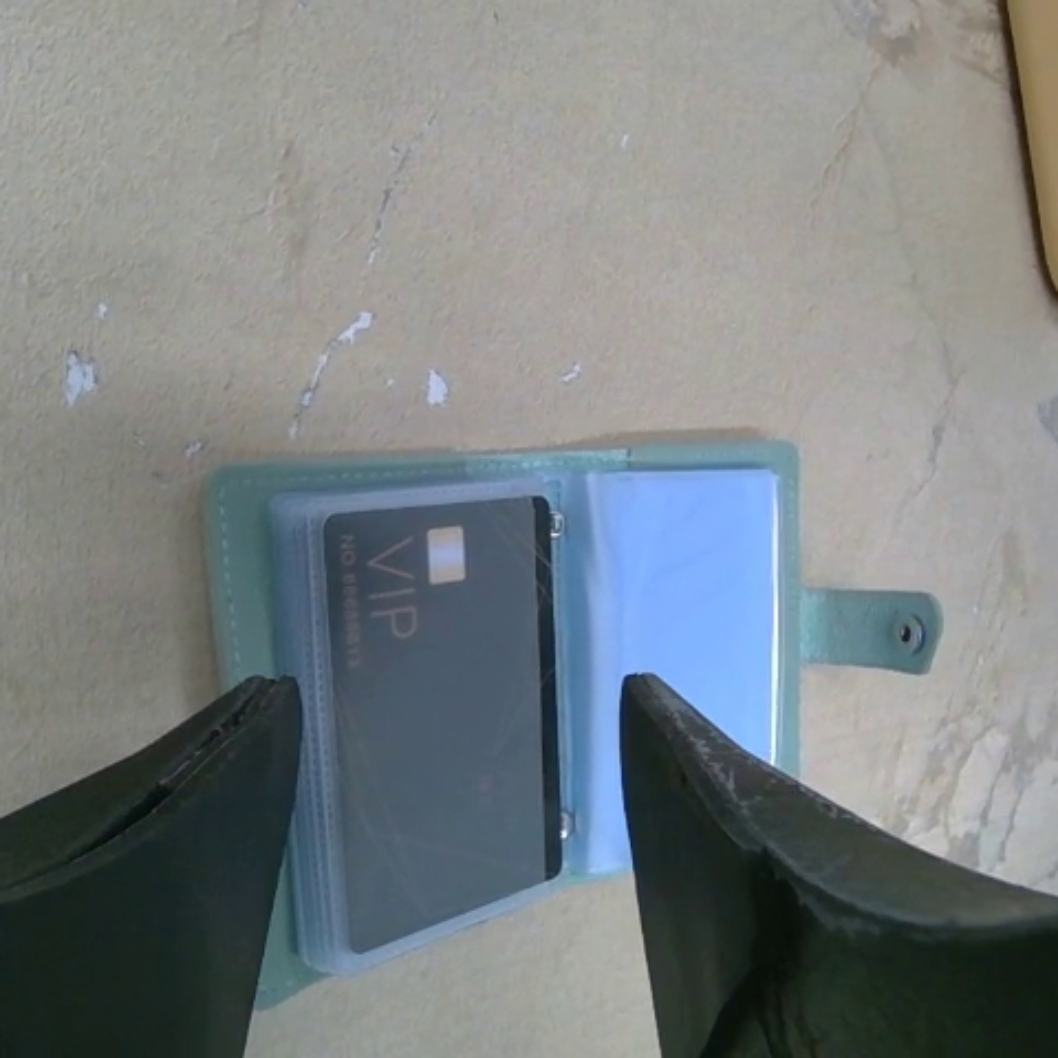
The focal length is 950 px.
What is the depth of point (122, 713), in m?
0.17
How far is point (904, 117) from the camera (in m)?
0.29
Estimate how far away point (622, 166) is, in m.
0.23
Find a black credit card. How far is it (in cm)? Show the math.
Pixel: (441, 629)
Edges: (434, 507), (458, 914)
Size in pixels = √((458 - 434)² + (914 - 507)²) = 408 px
Actual size ≈ 8.4 cm
Distance = focal length × actual size / size in pixels = 950 × 8.4 / 408 = 19.6 cm
